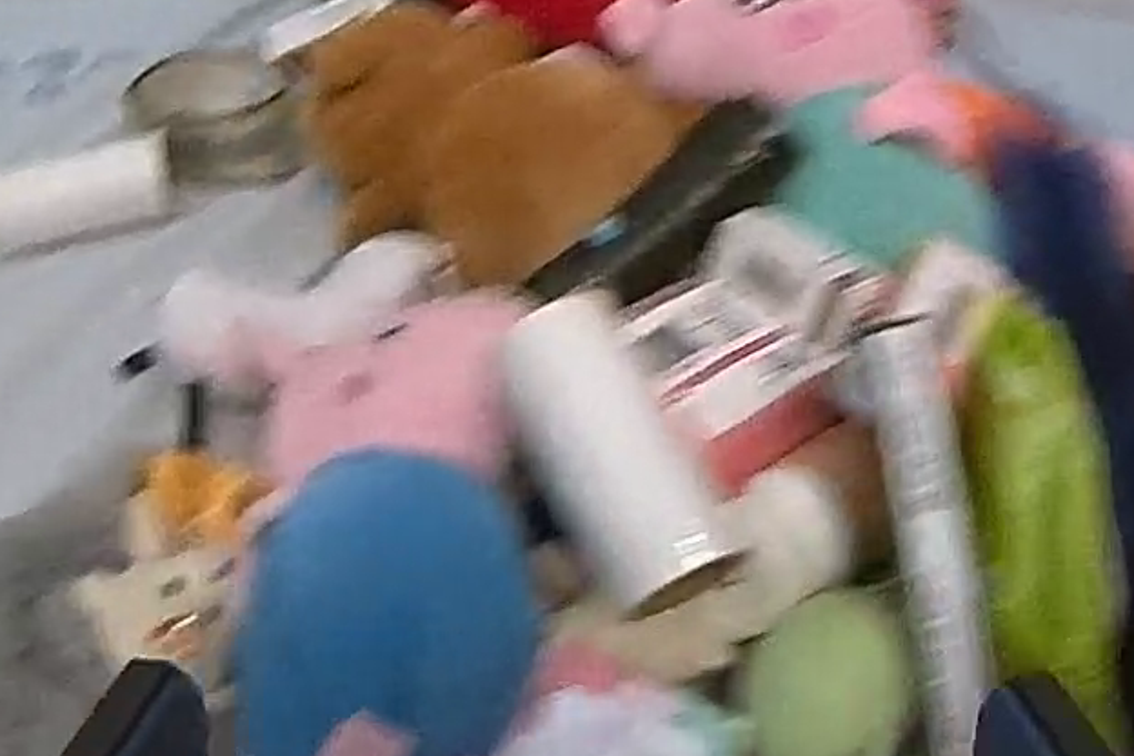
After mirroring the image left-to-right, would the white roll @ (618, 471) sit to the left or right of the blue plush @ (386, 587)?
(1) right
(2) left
(2) left

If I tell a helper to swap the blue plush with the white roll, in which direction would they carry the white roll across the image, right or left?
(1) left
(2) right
(1) left

